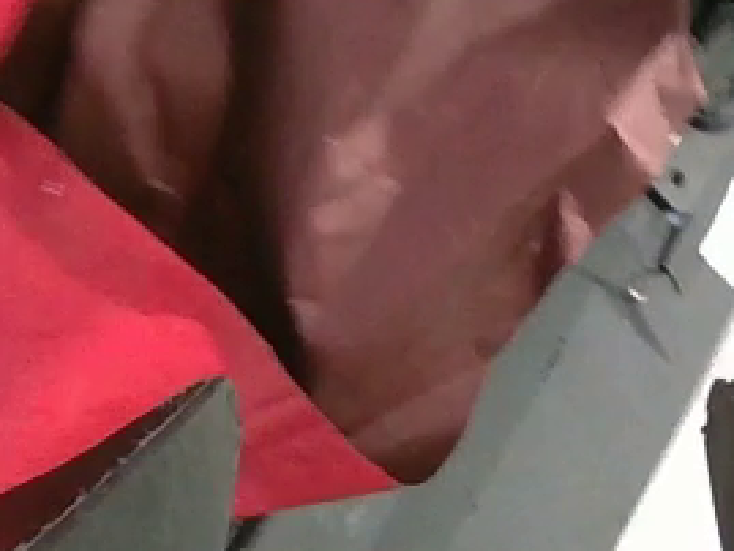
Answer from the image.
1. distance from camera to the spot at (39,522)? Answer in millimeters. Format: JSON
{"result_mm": 96}
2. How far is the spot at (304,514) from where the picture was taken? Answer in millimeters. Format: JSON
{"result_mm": 304}
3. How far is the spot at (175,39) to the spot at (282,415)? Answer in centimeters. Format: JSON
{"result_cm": 8.1}
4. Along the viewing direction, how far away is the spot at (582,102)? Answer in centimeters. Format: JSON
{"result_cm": 21.2}
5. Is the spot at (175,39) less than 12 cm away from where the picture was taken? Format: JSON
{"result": false}
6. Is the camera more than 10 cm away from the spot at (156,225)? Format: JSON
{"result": true}
